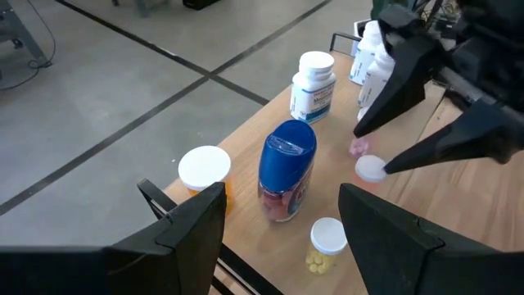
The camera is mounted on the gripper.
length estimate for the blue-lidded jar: 3.7 in
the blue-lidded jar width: 1.7 in
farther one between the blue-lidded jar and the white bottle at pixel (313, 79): the white bottle
